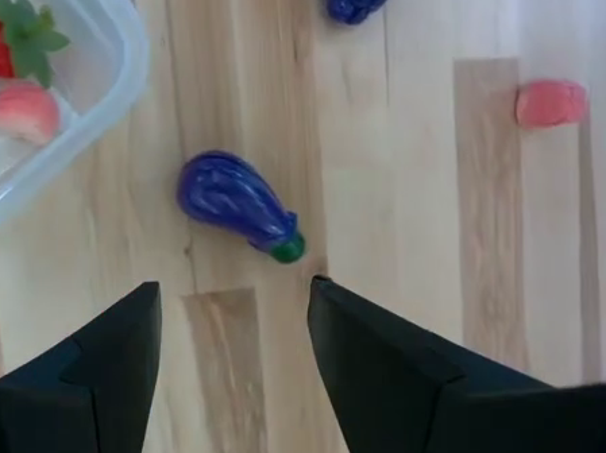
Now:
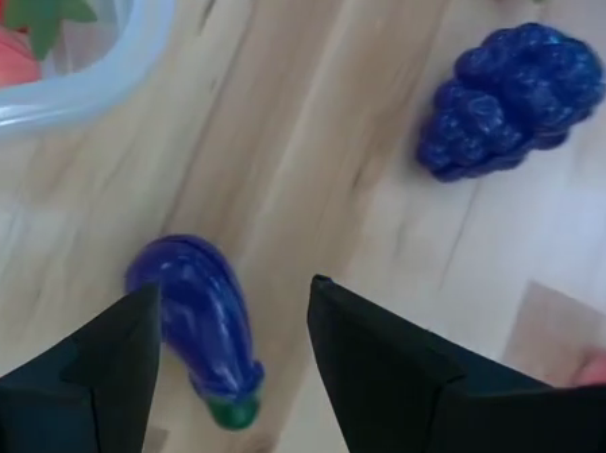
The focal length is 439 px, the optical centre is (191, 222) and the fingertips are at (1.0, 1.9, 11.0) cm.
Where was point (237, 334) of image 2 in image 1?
[270, 203]
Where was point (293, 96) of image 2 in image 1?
[222, 17]
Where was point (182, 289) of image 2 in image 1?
[216, 187]
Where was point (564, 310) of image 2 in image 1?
[487, 68]
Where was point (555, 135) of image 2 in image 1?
out of view
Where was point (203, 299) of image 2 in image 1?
[233, 188]
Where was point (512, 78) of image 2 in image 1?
out of view
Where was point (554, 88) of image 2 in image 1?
out of view
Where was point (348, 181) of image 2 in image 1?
[291, 57]
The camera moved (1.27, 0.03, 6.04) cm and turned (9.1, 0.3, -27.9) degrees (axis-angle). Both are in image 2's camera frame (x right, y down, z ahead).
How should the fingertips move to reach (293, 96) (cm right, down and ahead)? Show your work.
In image 1: (222, 17)
Lens distortion: small
Without the rotation = (222, 17) rotated by (-9.1, -0.3, 27.9) degrees = (289, 129)
Parallax in y = 129 − 96 = 33 px
Pixels from centre = 129 − 222 = -93 px
Depth = (focal length × move down − pixels from centre × move ahead) / parallax = (439 × 0.03 − (-93) × 6.04) / 33 = (13.17 − (-561.72)) / 33 = 574.89 / 33 = 17.4 cm
Right of the camera = (x − centre x) × depth / focal length = (293 − 191) × 17.4 / 439 = 4.0 cm
Down from the camera = (y − centre y) × depth / focal length = (96 − 222) × 17.4 / 439 = -5.0 cm
Offset = (right, down, depth) − fingertips = (4.0, -5.0, 17.4) − (1.0, 1.9, 11.0) = (3.0, -6.9, 6.4) cm
Between the fingers? no
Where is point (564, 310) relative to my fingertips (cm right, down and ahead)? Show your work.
In image 1: (487, 68)
Lens distortion: small
Without the rotation = (487, 68) rotated by (-9.1, -0.3, 27.9) degrees = (500, 291)
Parallax in x = 500 − 564 = -64 px
Pixels from centre = 500 − 191 = 309 px
Depth = (focal length × move right − pixels from centre × move ahead) / parallax = (439 × 1.27 − 309 × 6.04) / (-64) = (557.53 − 1866.36) / (-64) = -1308.83 / (-64) = 20.5 cm
Right of the camera ≈ 17.7 cm
Down from the camera ≈ 4.2 cm
Offset = (right, down, depth) − fingertips = (17.7, 4.2, 20.5) − (1.0, 1.9, 11.0) = (16.7, 2.3, 9.5) cm
Between the fingers? no
